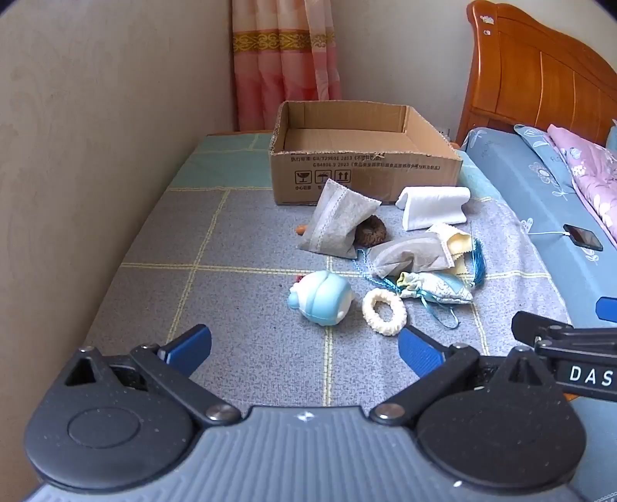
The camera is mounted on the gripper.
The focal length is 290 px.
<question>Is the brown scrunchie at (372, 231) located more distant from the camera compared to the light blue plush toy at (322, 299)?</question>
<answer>yes</answer>
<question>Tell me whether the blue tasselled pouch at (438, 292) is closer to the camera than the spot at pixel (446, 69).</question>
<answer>yes</answer>
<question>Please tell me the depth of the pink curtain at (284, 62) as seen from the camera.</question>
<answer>Depth: 0.680 m.</answer>
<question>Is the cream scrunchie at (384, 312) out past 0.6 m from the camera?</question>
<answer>no</answer>
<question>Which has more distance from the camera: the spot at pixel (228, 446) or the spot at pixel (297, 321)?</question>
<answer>It's the spot at pixel (297, 321).</answer>
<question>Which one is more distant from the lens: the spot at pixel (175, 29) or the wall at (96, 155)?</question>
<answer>My answer is the spot at pixel (175, 29).</answer>
